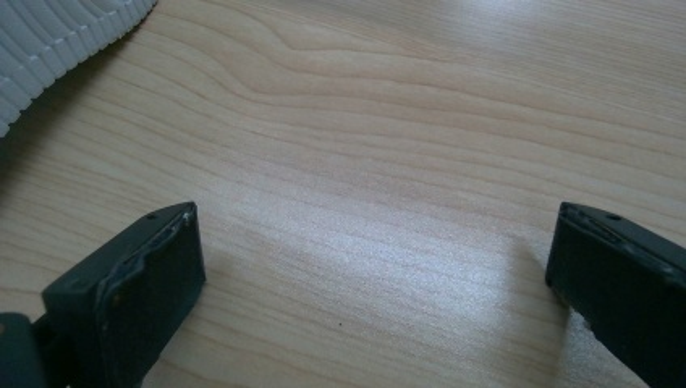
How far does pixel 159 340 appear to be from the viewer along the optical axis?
0.219ft

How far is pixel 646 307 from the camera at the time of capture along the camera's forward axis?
6.1cm

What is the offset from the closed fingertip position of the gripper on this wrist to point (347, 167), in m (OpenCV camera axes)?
(-0.007, -0.015, 0.001)

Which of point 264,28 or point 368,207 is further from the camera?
point 264,28

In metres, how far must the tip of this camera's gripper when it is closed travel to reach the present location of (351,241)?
0.01

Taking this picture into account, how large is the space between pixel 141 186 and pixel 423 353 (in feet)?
0.32

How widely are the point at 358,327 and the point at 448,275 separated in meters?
0.03

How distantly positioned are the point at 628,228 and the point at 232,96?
120 millimetres

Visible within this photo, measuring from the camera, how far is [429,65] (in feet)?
0.43

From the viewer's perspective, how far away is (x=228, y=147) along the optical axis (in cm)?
11.7

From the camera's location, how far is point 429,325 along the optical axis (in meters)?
0.09

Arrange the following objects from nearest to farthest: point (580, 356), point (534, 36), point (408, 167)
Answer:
point (580, 356)
point (408, 167)
point (534, 36)

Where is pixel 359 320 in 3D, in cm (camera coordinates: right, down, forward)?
(0.5, 3.4, 9.2)

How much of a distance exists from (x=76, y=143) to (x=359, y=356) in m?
0.12

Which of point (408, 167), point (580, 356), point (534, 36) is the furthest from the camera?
point (534, 36)

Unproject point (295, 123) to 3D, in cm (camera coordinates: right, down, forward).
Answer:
(-1.6, -2.4, 12.1)

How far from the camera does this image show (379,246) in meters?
0.10

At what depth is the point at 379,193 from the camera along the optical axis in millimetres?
109

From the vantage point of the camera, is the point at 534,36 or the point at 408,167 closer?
the point at 408,167

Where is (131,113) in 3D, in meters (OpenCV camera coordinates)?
(-0.074, -0.028, 0.124)

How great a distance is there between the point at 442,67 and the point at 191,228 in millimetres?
105

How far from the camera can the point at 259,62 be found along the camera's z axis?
134 millimetres

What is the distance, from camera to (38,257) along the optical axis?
101mm

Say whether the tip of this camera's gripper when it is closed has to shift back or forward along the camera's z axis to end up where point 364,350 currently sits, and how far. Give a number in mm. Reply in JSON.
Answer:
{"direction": "back", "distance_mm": 23}

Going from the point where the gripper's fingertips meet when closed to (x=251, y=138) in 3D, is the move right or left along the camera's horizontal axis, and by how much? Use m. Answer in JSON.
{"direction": "left", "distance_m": 0.039}

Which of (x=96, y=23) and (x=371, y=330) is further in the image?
(x=96, y=23)
